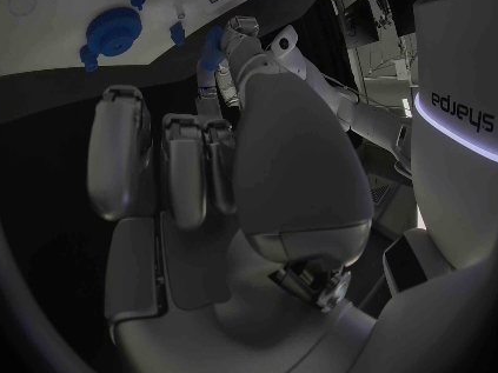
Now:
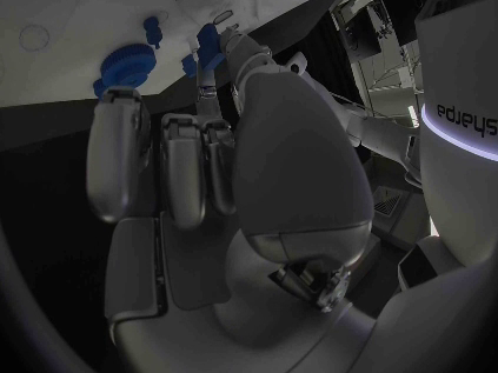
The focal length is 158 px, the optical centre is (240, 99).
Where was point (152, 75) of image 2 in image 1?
[138, 42]
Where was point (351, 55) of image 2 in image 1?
[348, 41]
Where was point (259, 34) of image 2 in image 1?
[252, 6]
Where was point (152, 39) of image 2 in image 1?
[135, 0]
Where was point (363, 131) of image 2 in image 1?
[354, 116]
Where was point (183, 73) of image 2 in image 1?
[171, 43]
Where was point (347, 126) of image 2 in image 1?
[338, 109]
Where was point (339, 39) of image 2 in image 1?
[337, 23]
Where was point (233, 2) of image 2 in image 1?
out of view
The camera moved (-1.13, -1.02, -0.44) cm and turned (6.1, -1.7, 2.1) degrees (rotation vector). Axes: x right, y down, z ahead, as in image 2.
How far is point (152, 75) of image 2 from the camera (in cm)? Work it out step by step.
Same point in image 1: (138, 42)
Lens distortion: too large to triangulate
Estimated depth ≈ 21.8 cm
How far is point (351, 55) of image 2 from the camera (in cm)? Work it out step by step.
Same point in image 1: (348, 41)
Lens distortion: too large to triangulate
Estimated depth ≈ 134.5 cm
